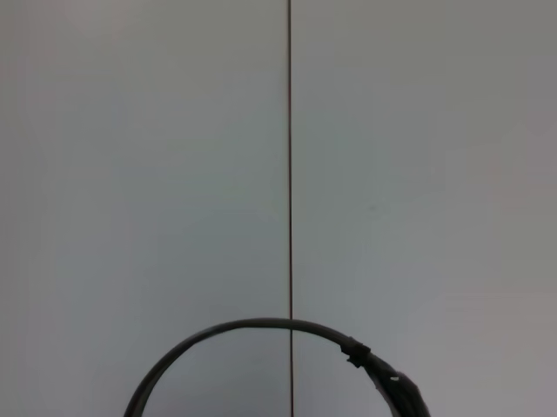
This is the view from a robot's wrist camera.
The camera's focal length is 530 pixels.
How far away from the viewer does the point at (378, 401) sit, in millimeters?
Measured from the camera, the point at (378, 401) is 474 millimeters away.

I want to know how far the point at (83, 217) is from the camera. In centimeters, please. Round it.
In this image, the depth of the point at (83, 217) is roughly 50 centimeters.

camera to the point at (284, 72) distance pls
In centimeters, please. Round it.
Relative to the camera, the point at (284, 72) sits at a depth of 49 centimeters.

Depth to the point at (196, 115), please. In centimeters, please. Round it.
The estimated depth of the point at (196, 115) from the camera is 49 centimeters.

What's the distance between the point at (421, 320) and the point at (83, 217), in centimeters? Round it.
A straight line from the point at (421, 320) to the point at (83, 217) would be 33 centimeters long.

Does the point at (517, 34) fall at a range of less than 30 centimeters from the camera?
no

